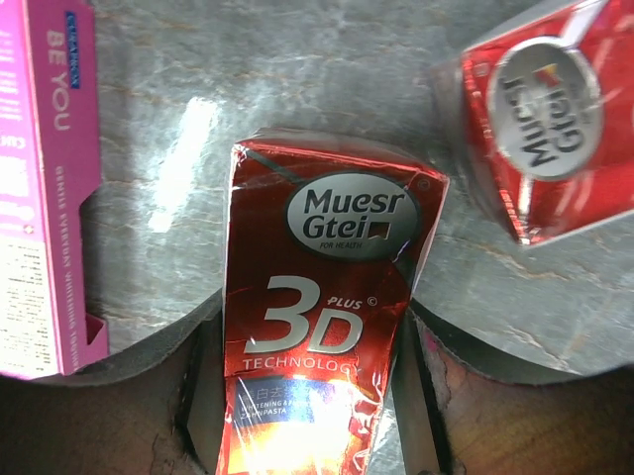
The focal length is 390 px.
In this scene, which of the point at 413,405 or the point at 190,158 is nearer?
the point at 413,405

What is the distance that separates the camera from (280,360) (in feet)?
0.385

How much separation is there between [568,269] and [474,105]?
92mm

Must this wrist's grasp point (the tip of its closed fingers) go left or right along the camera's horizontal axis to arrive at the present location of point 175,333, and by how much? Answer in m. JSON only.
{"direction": "left", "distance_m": 0.032}

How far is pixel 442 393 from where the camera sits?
0.068 metres

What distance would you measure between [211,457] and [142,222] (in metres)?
0.096

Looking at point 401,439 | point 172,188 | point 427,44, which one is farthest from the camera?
point 172,188

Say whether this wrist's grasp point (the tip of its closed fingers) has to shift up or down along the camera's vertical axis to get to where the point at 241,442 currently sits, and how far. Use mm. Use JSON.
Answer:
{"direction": "down", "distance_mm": 48}

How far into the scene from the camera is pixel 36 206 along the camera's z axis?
0.119 meters

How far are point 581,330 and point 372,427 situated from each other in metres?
0.101

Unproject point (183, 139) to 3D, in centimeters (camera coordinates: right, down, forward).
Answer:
(-4.8, -3.6, 14.1)

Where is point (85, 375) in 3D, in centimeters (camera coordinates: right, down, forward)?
(-4.0, 2.4, 6.6)

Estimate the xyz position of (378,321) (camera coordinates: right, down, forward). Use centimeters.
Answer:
(1.9, 2.4, 11.2)

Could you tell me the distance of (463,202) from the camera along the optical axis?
143mm

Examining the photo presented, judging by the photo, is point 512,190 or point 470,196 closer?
point 512,190

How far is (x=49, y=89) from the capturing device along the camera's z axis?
11.2cm

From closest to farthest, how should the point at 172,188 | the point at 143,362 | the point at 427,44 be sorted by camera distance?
the point at 143,362
the point at 427,44
the point at 172,188

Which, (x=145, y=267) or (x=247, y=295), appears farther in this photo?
(x=145, y=267)

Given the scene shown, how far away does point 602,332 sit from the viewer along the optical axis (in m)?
0.159

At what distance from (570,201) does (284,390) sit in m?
0.098

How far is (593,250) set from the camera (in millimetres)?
147

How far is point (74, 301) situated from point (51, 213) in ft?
0.122

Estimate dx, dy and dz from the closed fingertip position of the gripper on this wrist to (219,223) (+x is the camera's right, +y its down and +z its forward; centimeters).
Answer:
(-3.6, -2.7, 0.3)

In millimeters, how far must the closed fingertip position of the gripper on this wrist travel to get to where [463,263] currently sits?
61

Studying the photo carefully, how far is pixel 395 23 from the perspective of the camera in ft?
0.408

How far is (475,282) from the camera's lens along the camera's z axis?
154 mm
